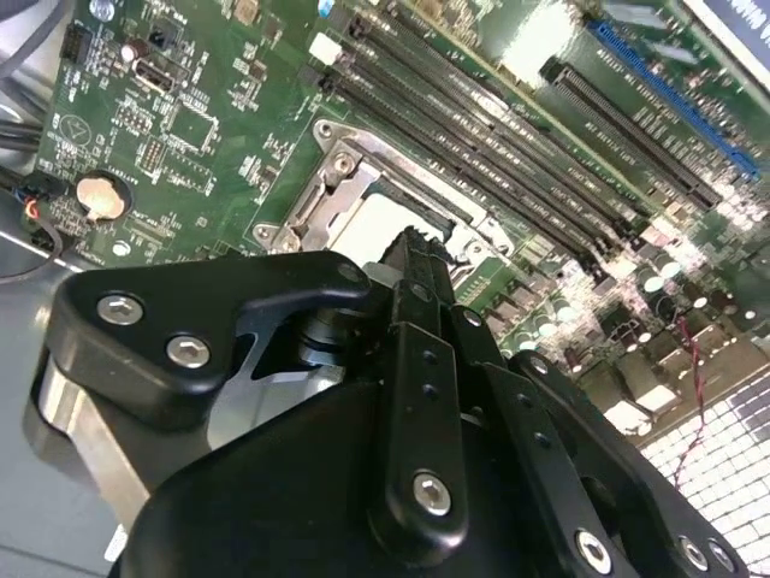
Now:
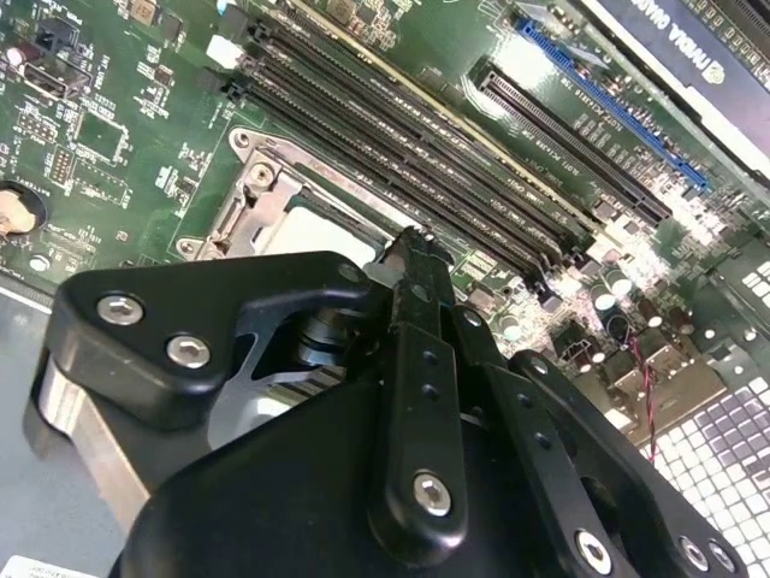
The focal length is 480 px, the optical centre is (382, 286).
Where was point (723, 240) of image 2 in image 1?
[766, 225]
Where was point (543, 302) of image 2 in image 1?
[598, 284]
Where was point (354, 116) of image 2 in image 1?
[432, 108]
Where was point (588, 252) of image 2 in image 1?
[643, 236]
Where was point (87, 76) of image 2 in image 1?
[186, 71]
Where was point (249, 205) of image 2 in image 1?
[328, 192]
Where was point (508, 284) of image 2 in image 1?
[562, 268]
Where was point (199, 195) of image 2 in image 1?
[278, 183]
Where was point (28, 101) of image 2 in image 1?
[128, 95]
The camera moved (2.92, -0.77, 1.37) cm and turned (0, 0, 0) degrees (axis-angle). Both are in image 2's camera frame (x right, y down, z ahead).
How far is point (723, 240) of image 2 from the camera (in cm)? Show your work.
In image 1: (766, 225)
Lens distortion: small
Without the rotation = (766, 225) rotated by (0, 0, 0) degrees = (766, 225)
Disparity in x = 766 − 723 = 43 px
Pixels from centre = 766 − 382 = 384 px
Depth = (focal length × move right − pixels from centre × move ahead) / disparity = (480 × 2.92 − 384 × 1.37) / 43 = (1401.6 − 526.08) / 43 = 875.52 / 43 = 20.4 cm
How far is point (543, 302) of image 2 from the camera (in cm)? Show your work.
In image 1: (598, 284)
Lens distortion: small
Without the rotation = (598, 284) rotated by (0, 0, 0) degrees = (598, 284)
Disparity in x = 598 − 543 = 55 px
Pixels from centre = 598 − 382 = 216 px
Depth = (focal length × move right − pixels from centre × move ahead) / disparity = (480 × 2.92 − 216 × 1.37) / 55 = (1401.6 − 295.92) / 55 = 1105.68 / 55 = 20.1 cm
